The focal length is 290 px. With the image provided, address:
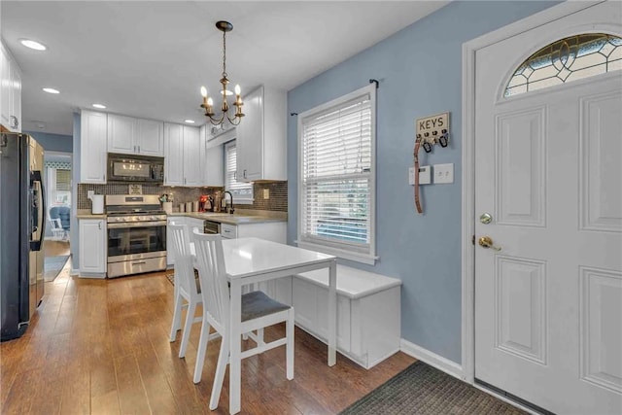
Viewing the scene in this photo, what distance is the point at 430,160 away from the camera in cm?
203

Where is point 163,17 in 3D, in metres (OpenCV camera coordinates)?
(-1.05, -1.35, 2.07)

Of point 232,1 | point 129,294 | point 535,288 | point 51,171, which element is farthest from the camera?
point 51,171

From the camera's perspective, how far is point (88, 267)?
414cm

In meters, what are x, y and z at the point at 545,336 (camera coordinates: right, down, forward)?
(1.24, 0.68, 1.53)

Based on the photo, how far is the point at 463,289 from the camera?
185 centimetres

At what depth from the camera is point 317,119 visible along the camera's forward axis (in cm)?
307

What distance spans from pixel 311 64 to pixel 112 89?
2.42 m

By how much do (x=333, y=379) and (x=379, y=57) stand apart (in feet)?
8.00

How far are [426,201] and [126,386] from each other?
7.42ft

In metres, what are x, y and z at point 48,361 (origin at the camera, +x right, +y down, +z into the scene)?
(-1.86, 1.09, 2.06)

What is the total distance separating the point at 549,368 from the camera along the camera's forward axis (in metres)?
1.52

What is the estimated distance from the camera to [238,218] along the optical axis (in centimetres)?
376

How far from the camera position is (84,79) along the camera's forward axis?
123 inches

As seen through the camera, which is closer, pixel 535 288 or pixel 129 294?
pixel 535 288

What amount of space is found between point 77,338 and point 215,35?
8.85 feet

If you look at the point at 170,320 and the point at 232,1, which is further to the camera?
the point at 170,320

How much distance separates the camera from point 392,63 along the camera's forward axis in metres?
2.30

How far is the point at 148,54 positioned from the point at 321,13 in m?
1.61

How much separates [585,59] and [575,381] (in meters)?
1.58

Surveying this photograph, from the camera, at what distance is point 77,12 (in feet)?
6.64

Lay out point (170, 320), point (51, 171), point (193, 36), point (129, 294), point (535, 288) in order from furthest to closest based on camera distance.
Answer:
1. point (51, 171)
2. point (129, 294)
3. point (170, 320)
4. point (193, 36)
5. point (535, 288)

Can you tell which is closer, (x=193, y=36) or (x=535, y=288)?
(x=535, y=288)
